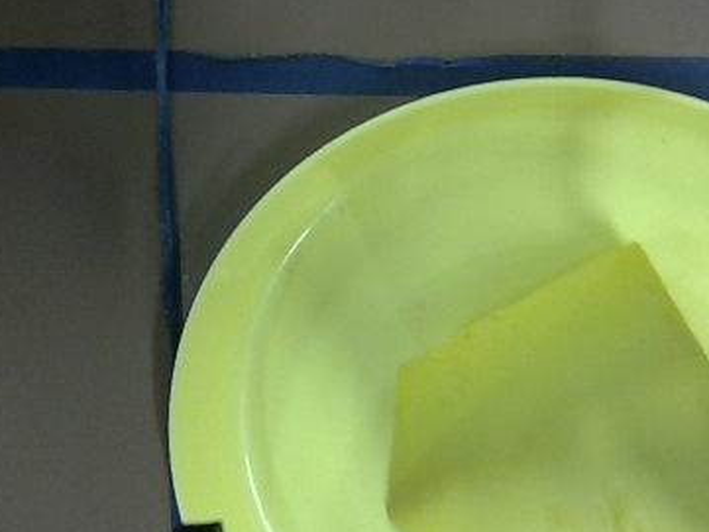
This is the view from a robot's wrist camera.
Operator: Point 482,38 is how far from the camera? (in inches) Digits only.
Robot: 8.1
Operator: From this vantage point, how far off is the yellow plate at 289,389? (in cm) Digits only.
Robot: 23.5
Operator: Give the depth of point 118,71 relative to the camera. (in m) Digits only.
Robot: 0.230
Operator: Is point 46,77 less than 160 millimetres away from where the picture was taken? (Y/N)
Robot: N
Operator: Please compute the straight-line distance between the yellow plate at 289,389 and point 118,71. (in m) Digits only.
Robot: 0.091
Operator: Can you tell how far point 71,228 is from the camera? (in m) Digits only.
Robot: 0.248
